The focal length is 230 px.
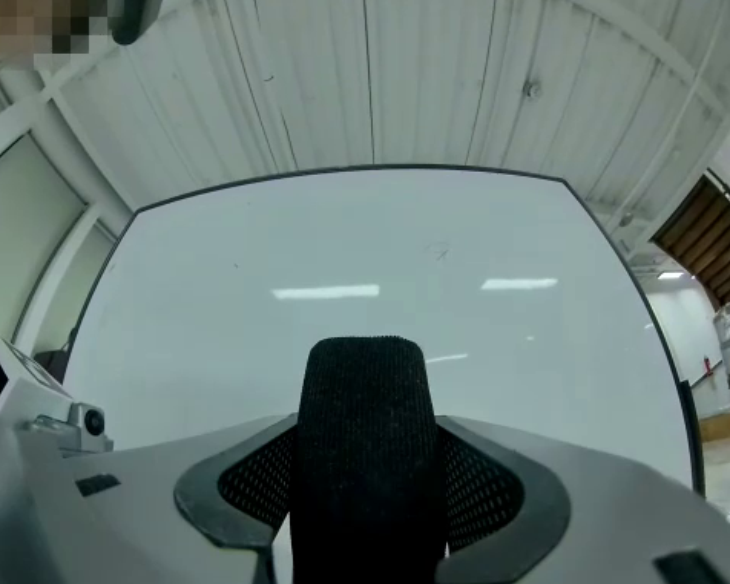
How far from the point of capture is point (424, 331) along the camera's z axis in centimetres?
29.4

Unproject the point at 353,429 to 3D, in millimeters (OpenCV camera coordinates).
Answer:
(-5, 55, 84)

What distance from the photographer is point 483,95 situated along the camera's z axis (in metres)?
1.29

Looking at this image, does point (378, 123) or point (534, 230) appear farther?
point (378, 123)

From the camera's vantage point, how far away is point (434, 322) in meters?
0.30

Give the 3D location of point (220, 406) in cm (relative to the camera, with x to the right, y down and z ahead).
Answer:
(-18.2, 14.3, 24.5)

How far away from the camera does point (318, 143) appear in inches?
59.45

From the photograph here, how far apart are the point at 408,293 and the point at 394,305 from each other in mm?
29

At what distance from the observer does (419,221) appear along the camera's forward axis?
0.41m

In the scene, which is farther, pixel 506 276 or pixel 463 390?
pixel 506 276

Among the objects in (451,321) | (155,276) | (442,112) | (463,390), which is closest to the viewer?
(463,390)

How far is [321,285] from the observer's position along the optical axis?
1.104 feet

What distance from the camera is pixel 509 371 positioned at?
0.855ft

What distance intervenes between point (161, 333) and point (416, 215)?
484 millimetres

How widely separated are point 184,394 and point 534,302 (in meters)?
0.53

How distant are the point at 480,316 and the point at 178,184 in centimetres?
235.0

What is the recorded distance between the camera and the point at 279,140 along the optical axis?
4.765 ft

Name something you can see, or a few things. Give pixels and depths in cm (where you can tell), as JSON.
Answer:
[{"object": "whiteboard", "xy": [382, 259], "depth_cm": 36.0}, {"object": "black felt eraser", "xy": [362, 521]}]
